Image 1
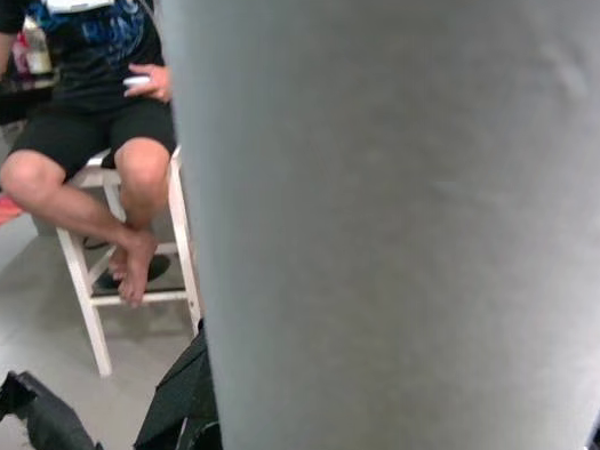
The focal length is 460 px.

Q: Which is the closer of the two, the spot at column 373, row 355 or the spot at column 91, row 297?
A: the spot at column 373, row 355
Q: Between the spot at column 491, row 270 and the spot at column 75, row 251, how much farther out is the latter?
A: roughly 117.0 cm
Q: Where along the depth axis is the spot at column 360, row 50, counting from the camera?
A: roughly 3.9 cm
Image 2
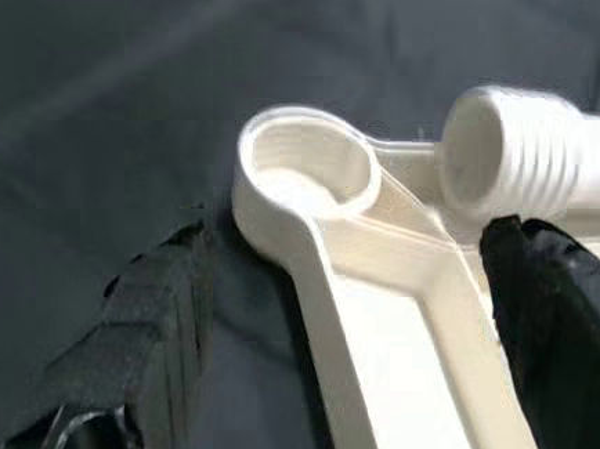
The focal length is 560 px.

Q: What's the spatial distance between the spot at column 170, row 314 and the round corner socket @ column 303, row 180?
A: roughly 18.7 cm
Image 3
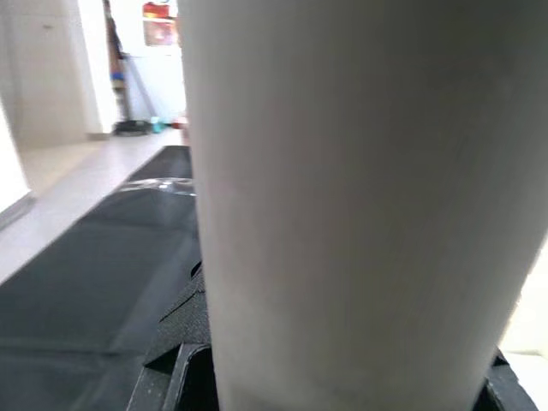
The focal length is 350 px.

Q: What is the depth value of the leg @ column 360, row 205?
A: roughly 4.3 cm
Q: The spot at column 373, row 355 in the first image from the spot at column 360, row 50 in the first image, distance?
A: roughly 3.2 cm
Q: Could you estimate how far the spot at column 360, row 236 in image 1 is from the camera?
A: roughly 4.6 cm
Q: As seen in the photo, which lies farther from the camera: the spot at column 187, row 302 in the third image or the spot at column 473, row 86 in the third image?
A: the spot at column 187, row 302 in the third image
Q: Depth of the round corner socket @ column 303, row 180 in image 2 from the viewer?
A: roughly 26.0 cm
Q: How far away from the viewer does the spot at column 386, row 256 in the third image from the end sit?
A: roughly 4.6 cm
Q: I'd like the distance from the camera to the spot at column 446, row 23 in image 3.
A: roughly 3.4 cm
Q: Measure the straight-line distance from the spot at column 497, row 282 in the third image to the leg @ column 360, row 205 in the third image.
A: roughly 2.5 cm
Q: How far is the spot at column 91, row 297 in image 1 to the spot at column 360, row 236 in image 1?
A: roughly 137.9 cm
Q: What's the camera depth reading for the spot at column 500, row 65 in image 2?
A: roughly 40.3 cm
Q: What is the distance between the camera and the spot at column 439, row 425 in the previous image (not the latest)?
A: roughly 20.1 cm
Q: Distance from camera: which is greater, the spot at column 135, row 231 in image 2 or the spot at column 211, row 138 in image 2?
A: the spot at column 211, row 138 in image 2
